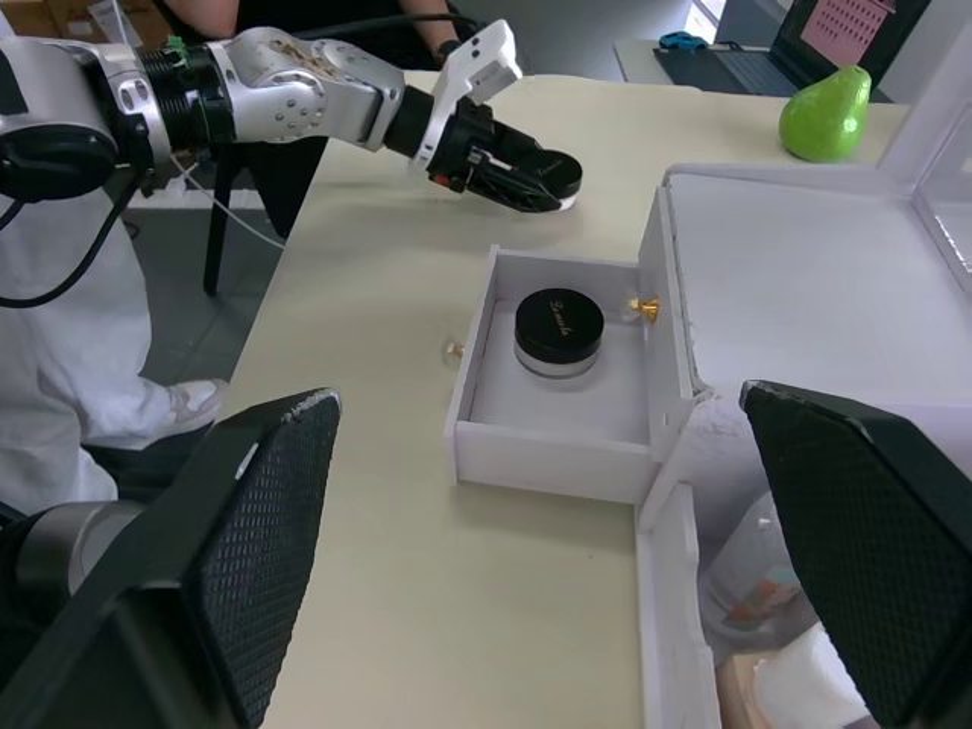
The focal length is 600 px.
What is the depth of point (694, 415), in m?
0.218
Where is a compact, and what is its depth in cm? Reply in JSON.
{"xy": [558, 322], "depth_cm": 32.6}
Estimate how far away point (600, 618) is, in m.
0.272
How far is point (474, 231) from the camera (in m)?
0.465
